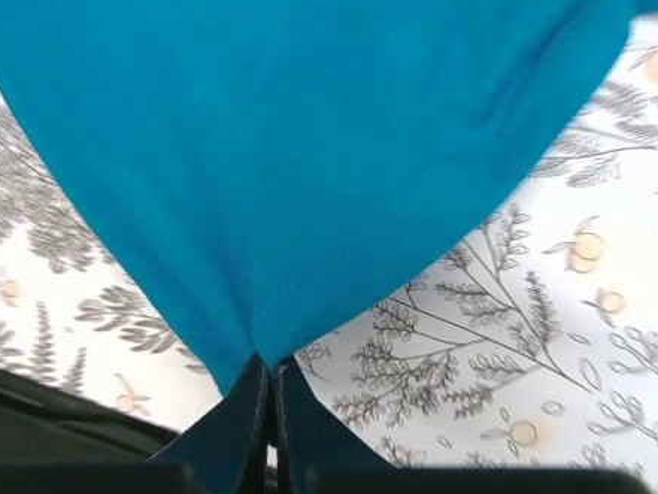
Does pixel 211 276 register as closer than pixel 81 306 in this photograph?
Yes

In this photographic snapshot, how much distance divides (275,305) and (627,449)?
13.2 centimetres

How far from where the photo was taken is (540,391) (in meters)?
0.209

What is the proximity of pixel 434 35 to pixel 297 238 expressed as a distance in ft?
0.265

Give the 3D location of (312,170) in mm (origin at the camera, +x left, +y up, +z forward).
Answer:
(6, 27, 210)

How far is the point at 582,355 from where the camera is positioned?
0.675 ft

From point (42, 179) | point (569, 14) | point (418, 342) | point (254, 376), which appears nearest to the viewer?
point (254, 376)

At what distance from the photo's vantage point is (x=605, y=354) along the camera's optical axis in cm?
20.4

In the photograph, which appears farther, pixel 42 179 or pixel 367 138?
pixel 42 179

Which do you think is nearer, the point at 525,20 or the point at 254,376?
the point at 254,376

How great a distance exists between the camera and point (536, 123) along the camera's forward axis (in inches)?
7.84

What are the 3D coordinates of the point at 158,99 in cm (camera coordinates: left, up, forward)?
(6.4, 5.5, 21.9)

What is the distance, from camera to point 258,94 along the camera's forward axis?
0.209 metres

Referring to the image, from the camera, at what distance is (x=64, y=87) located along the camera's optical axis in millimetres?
226

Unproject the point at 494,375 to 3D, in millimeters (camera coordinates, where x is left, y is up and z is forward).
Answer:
(-59, -46, 212)

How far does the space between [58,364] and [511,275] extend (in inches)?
7.49

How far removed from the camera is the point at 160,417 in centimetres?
23.9

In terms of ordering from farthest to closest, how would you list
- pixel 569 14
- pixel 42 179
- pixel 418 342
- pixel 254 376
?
pixel 42 179, pixel 418 342, pixel 569 14, pixel 254 376

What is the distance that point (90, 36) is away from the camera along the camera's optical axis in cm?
22.1

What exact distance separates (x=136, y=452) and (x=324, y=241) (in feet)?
0.421

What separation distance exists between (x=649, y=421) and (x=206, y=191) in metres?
0.174

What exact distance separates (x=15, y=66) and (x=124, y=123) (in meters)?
0.054

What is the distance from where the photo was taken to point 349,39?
20.2 centimetres
